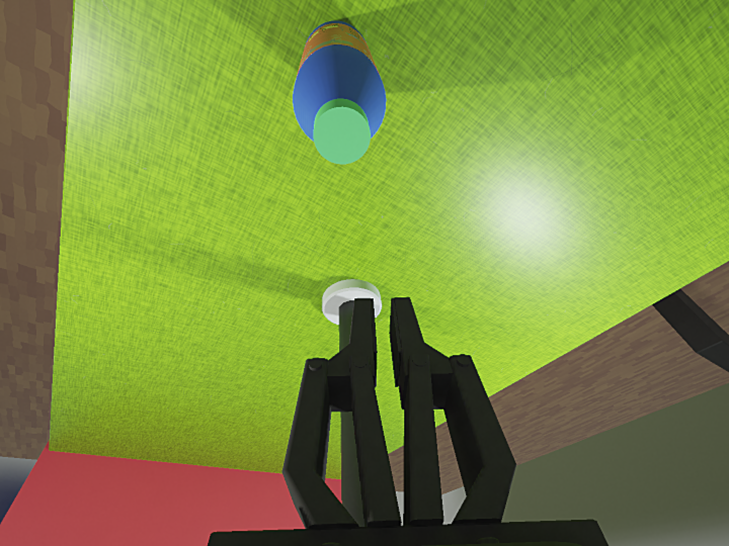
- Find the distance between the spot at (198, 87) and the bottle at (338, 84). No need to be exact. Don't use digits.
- Eight inches.
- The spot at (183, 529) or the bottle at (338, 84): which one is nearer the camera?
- The bottle at (338, 84).
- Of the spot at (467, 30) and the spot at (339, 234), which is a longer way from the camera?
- The spot at (339, 234).
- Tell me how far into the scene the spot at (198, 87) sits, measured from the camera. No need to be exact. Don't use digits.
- Twelve inches.
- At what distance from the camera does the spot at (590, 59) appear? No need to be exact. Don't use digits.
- Twelve inches.
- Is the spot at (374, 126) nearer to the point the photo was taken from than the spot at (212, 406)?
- Yes.
